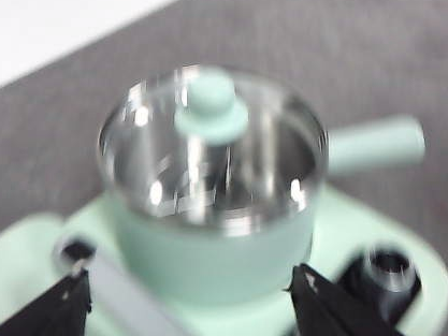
Prompt: Reading the scene right to left like a line of text, which comes first, the lid or the pot handle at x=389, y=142?
Response: the pot handle

Prompt: After a quarter turn to the right, which edge would the pot handle be closer to, the top or bottom?
Response: bottom

